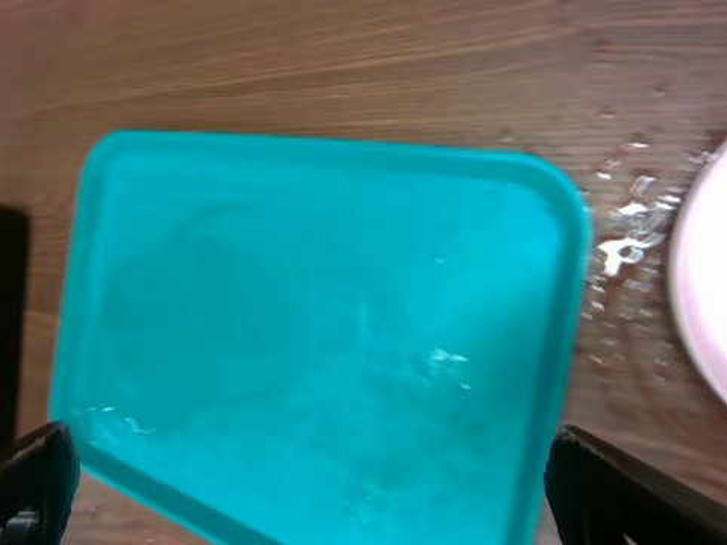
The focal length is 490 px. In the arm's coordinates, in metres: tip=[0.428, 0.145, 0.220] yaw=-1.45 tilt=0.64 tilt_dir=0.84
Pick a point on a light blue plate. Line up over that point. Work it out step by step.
Light blue plate: at (324, 285)
Going straight down, the gripper lands at: (475, 341)
Gap right in the image ≈ -0.102 m
Gap up in the image ≈ 0.033 m
Image right, in the arm's axes = (cos(yaw), sin(yaw)) = (cos(-1.45), sin(-1.45)) = (0.121, -0.993)
Image up, in the arm's axes = (-sin(yaw), cos(yaw)) = (0.993, 0.121)
Move = gap right · image right + gap up · image up = -0.102 · (0.121, -0.993) + 0.033 · (0.993, 0.121) = (0.020, 0.105) m
Goal = tip + move = (0.428, 0.145) + (0.020, 0.105) = (0.448, 0.250) m
Length of the move = √(0.020² + 0.105²) = 0.107 m
Lined up to begin with (within 0.02 m)? 0.107 ≥ 0.02, so no
